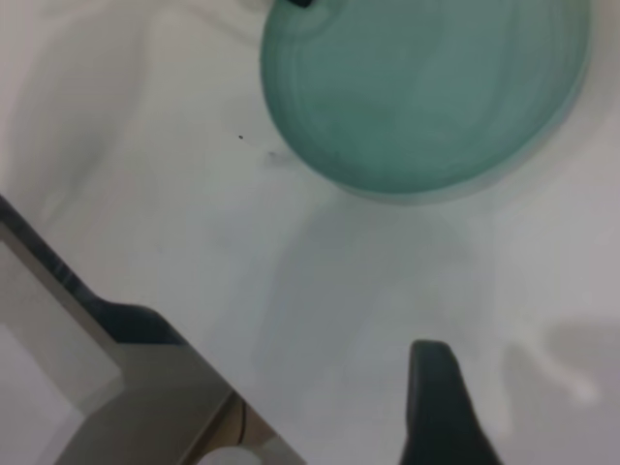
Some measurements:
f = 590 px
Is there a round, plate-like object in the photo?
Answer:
Yes, there is.
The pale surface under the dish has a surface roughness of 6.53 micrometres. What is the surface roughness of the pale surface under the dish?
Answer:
Its surface roughness is 6.53 micrometres.
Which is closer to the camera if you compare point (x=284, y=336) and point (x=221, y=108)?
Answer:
point (x=284, y=336)
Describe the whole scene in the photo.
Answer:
A round teal-green plate sits on a pale, whitish surface near the top of the image. A dark, blurry finger-like shape reaches in from the bottom edge, and another dark piece pokes in at the top. At the lower left, the pale surface ends at a diagonal edge, with grey and dark shapes beyond it.
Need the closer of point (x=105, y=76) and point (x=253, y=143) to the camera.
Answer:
point (x=253, y=143)
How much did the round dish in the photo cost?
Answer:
I can't tell its price from the photo.
